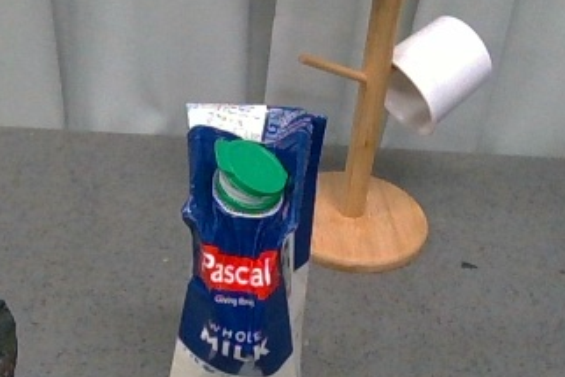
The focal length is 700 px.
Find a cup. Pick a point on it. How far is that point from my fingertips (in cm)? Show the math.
Where the fingertips would meet: at (309, 328), depth ≈ 10.2 cm
Cup: at (443, 62), depth ≈ 51.4 cm
Ahead = object depth - fingertip depth = 51.4 - 10.2 = 41.2 cm
Right of the fingertips ≈ 14.0 cm
Down from the fingertips ≈ -12.0 cm
Total distance = √(ahead² + right² + down²) = √(41.2² + 14.0² + (-12.0)²) = 45.1 cm
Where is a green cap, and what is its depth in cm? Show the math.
Pixel: (251, 176)
Opposite edges: (250, 141), (250, 213)
Apparent size = 213 - 141 = 72 px
Actual size ≈ 3.2 cm
Depth = focal length · actual size / apparent size = 700 · 3.2 / 72 = 31.1 cm
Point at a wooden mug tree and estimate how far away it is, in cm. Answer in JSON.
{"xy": [369, 228], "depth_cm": 58.0}
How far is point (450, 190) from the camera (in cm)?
66.0
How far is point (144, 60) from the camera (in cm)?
67.8
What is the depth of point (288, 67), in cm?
65.7
